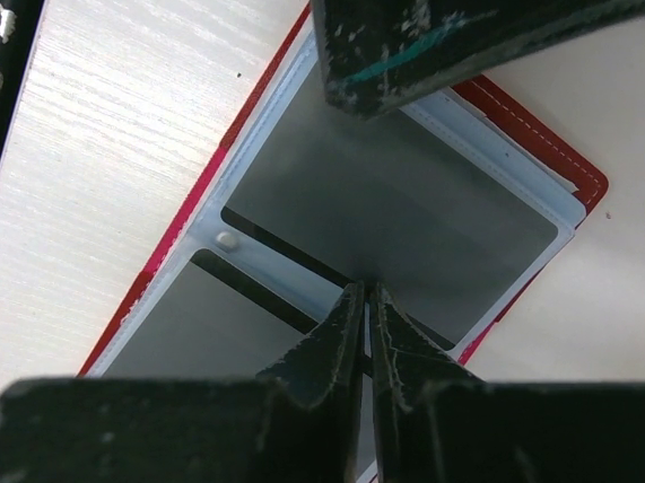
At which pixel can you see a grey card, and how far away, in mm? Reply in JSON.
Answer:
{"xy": [380, 213], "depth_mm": 140}

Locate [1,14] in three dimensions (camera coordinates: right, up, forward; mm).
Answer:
(-79, 57, 128)

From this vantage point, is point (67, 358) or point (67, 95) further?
point (67, 358)

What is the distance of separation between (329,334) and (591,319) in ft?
0.361

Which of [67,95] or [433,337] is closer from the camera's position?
[67,95]

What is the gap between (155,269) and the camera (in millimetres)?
150

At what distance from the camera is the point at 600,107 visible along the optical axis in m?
0.139

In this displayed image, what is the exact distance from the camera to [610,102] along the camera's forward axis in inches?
5.47

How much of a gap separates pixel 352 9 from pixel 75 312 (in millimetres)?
121

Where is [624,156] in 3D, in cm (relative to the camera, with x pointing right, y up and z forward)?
(9.5, 2.7, 14.4)

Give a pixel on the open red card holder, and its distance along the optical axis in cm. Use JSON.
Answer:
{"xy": [582, 179], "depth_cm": 14.3}

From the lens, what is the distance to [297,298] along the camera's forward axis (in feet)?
0.490

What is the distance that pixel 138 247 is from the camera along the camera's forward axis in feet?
0.486

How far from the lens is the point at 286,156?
0.133m

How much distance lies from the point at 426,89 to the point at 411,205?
2.17 inches

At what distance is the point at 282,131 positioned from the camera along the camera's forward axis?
131 mm

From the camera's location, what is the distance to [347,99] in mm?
104

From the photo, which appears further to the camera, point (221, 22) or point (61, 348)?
point (61, 348)

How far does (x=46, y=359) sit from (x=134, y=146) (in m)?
0.073
